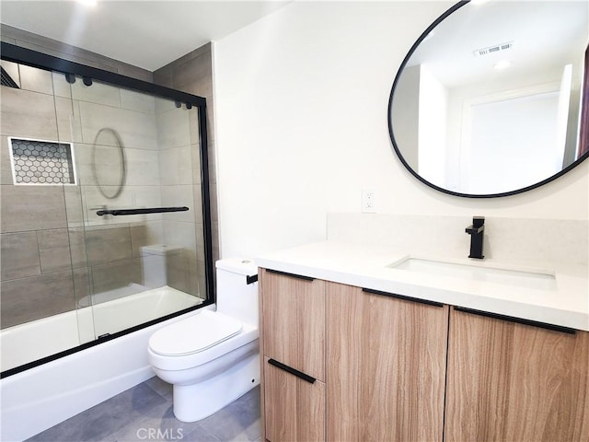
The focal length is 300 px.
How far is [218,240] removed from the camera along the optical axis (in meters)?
2.28

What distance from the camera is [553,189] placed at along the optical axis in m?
1.09

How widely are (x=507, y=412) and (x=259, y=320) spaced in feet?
2.78

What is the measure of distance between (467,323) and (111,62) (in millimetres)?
2907

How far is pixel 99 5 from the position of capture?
5.55 ft

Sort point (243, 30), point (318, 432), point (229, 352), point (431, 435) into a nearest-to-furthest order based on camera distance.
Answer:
1. point (431, 435)
2. point (318, 432)
3. point (229, 352)
4. point (243, 30)

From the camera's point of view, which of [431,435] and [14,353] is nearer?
[431,435]

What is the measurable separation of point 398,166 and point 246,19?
1360 millimetres

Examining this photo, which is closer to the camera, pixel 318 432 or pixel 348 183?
pixel 318 432

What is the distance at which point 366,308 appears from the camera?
944mm

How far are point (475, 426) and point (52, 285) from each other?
252cm

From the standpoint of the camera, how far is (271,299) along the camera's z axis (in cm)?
120

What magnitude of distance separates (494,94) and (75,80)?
216cm

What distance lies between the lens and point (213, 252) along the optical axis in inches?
92.2

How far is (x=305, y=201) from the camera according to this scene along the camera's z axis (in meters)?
1.74

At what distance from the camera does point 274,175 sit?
187 cm

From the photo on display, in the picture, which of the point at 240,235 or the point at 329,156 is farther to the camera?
the point at 240,235

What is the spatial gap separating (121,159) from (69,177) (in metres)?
0.36

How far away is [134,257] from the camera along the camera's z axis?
2.37 meters

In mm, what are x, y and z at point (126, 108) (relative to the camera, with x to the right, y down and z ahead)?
(-1194, -802, 2115)

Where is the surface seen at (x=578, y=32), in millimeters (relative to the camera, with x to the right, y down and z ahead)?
(959, -636, 1005)

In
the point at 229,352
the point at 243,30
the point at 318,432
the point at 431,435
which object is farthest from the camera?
the point at 243,30

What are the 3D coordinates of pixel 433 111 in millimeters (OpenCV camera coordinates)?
(617, -483, 1316)
